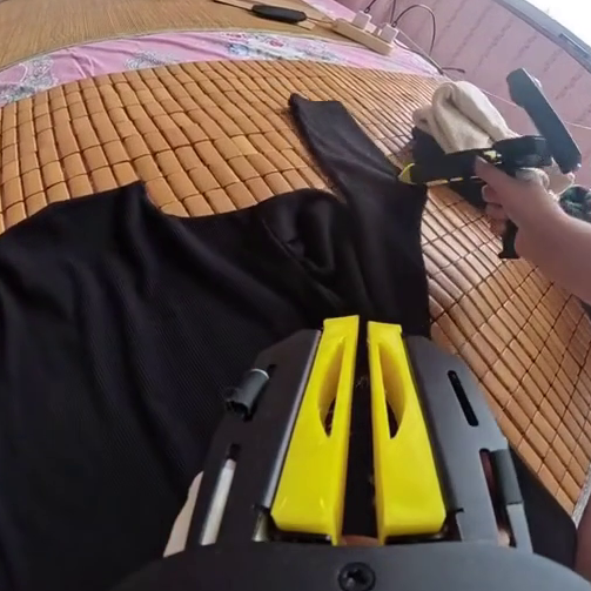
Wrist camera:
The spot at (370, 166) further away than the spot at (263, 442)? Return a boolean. True
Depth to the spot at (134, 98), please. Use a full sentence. Measured from the camera, the spot at (134, 98) is 45.0cm away.
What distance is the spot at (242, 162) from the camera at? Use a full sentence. The picture puts the spot at (242, 162) at a depth of 42.4cm.
